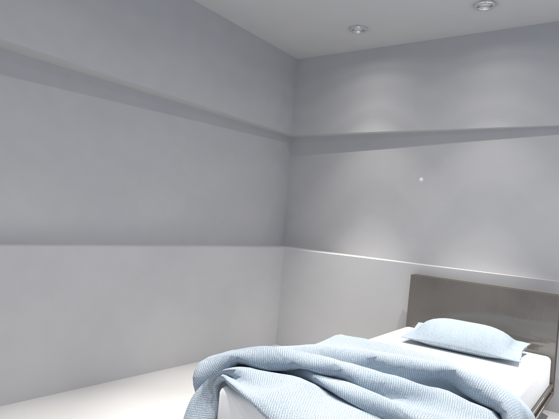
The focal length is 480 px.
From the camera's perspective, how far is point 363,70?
4.34 meters

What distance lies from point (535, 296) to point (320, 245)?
191 centimetres

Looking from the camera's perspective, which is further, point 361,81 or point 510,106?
point 361,81

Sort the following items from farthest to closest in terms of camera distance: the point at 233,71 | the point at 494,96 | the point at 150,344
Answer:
the point at 233,71 > the point at 494,96 > the point at 150,344

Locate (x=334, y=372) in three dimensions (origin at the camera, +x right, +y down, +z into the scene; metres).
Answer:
(0.24, 0.70, 2.09)

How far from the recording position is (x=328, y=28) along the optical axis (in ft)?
12.9

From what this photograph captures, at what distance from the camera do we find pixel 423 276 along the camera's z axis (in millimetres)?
3762

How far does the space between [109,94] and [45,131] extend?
524mm

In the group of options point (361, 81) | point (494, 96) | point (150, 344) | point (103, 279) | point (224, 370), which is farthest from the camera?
point (361, 81)

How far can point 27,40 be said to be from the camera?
2655mm

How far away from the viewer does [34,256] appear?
2.81 metres

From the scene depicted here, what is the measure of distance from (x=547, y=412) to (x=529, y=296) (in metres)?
0.82

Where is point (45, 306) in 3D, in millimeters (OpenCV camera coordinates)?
(-1391, 578, 2871)

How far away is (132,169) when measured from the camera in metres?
3.43

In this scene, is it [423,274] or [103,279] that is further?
[423,274]

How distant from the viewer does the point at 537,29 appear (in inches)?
139

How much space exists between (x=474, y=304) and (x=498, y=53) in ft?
6.24

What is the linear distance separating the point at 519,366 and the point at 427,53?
2507 mm

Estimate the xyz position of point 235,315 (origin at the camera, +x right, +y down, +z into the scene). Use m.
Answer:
(-0.37, 0.90, 4.09)

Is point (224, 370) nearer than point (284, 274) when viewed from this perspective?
Yes

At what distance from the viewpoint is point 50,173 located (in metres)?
2.96

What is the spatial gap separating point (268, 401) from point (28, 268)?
173 cm

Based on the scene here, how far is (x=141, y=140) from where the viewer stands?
3.47 meters
